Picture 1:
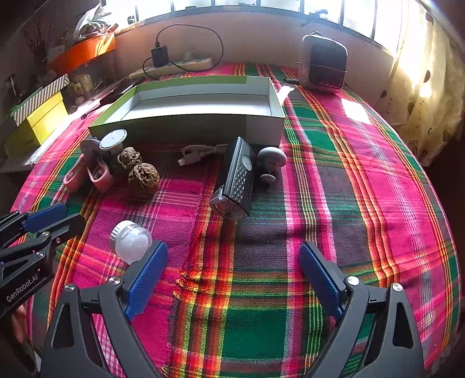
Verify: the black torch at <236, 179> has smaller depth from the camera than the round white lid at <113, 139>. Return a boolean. true
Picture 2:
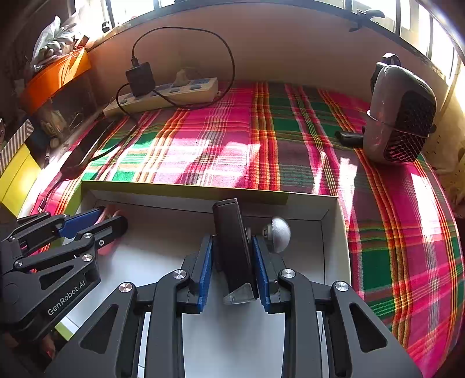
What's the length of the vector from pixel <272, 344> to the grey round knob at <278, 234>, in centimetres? around 7.9 cm
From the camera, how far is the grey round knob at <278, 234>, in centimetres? around 11.1 cm
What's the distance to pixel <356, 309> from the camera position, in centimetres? around 4.8 cm
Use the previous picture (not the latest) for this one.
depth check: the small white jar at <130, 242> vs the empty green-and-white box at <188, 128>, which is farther the empty green-and-white box
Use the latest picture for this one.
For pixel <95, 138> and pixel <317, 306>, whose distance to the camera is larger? pixel <95, 138>
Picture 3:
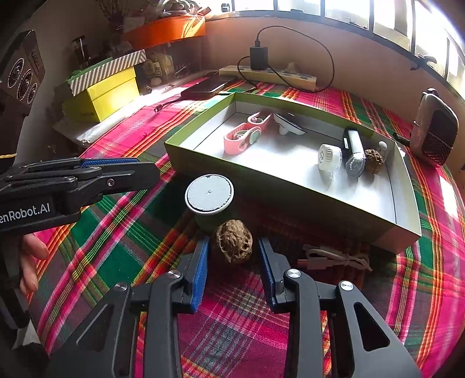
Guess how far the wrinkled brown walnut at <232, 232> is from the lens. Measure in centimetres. around 10.6 cm
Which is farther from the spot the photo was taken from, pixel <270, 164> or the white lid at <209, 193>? pixel <270, 164>
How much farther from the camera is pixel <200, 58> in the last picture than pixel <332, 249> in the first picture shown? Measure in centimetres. 36.3 cm
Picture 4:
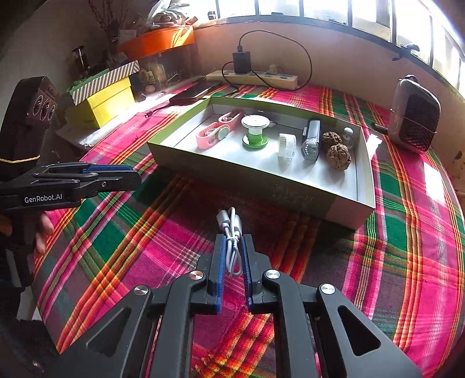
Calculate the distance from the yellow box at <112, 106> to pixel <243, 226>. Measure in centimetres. around 48.4 cm
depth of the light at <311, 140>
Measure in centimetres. around 17.8 cm
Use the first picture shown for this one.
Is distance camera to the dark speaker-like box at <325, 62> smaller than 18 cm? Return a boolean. false
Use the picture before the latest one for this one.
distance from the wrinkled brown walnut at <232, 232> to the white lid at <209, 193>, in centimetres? around 3.1 cm
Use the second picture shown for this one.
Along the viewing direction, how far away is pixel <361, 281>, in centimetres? around 10.3 cm
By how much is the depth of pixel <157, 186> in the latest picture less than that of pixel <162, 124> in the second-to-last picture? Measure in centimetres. 6.0 cm
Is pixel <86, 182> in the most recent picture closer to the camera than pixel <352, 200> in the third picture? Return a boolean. true
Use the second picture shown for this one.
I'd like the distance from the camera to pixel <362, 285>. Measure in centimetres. around 10.1 cm
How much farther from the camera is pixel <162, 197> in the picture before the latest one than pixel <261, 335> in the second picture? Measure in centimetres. 7.0 cm
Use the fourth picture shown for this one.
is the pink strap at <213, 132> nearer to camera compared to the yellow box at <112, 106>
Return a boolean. true
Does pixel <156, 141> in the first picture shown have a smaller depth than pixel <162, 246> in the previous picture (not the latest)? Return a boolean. false
